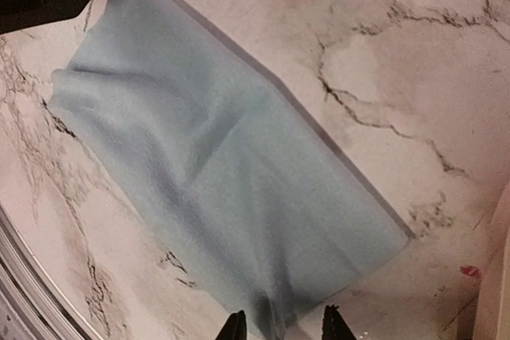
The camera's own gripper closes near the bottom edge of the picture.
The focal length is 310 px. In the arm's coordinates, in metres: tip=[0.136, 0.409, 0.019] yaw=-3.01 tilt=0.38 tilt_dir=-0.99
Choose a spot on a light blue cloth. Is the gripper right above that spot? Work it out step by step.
Light blue cloth: at (204, 143)
Going straight down, the gripper lands at: (287, 314)
Gap right in the image ≈ -0.026 m
Gap up in the image ≈ 0.060 m
Image right, in the arm's axes = (cos(yaw), sin(yaw)) = (cos(-3.01), sin(-3.01)) = (-0.991, -0.131)
Image up, in the arm's axes = (-sin(yaw), cos(yaw)) = (0.131, -0.991)
Move = gap right × image right + gap up × image up = -0.026 × (-0.991, -0.131) + 0.060 × (0.131, -0.991) = (0.034, -0.056) m
Goal = tip + move = (0.136, 0.409) + (0.034, -0.056) = (0.170, 0.353) m
Distance to move = √(0.034² + (-0.056)²) = 0.066 m
Lined up (within 0.02 m)? 0.066 ≥ 0.02, so no
